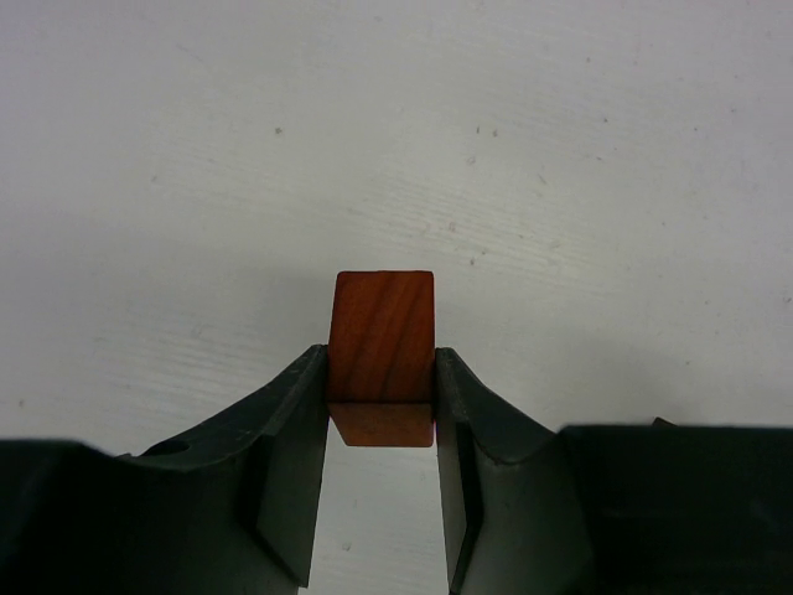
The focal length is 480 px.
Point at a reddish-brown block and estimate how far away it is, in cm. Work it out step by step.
Position in the image: (383, 335)
Endpoints: (328, 358), (434, 358)
Size in the image = 434 − 328 = 106 px
Actual size ≈ 2.9 cm
Distance = focal length × actual size ÷ size in the image = 480 × 2.9 ÷ 106 = 13.1 cm
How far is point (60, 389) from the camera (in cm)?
20.4
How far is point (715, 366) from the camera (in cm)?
23.9
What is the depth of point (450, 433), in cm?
9.4
